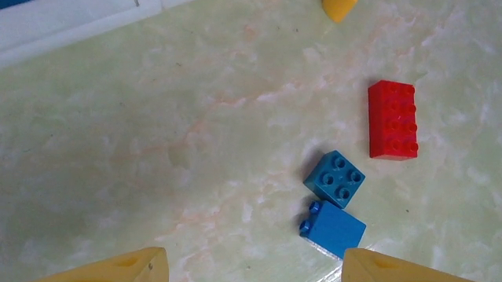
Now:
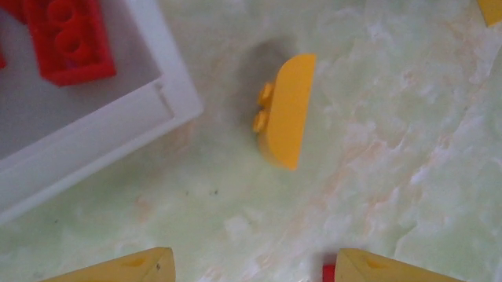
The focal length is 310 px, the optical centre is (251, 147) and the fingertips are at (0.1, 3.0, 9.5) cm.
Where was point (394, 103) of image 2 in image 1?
out of view
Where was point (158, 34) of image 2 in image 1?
out of view
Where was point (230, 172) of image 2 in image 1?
[306, 20]
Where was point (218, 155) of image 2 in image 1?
[298, 8]
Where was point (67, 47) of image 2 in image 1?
out of view
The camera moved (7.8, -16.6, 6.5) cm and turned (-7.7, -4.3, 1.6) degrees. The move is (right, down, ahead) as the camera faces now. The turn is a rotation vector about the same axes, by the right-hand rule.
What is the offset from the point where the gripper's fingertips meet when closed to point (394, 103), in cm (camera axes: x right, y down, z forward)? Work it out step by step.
Same point in image 1: out of view, so can't triangulate
Estimated depth ~ 20.6 cm
Right of the camera = (x - centre x) * depth / focal length = (394 - 251) * 20.6 / 310 = 9.5 cm
Down from the camera = (y - centre y) * depth / focal length = (103 - 147) * 20.6 / 310 = -2.9 cm
From the fingertips = (right, down, depth) - fingertips = (9.5, -2.9, 20.6) - (0.1, 3.0, 9.5) = (9.4, -5.9, 11.1) cm
Would closing now pinch that exact spot? no
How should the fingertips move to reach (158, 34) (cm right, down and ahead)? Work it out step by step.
Same point in image 1: out of view, so can't triangulate
Estimated depth ~ 12.2 cm
Right of the camera = (x - centre x) * depth / focal length = (158 - 251) * 12.2 / 310 = -3.7 cm
Down from the camera = (y - centre y) * depth / focal length = (34 - 147) * 12.2 / 310 = -4.4 cm
From the fingertips = (right, down, depth) - fingertips = (-3.7, -4.4, 12.2) - (0.1, 3.0, 9.5) = (-3.8, -7.4, 2.7) cm
Would closing now pinch that exact spot? no
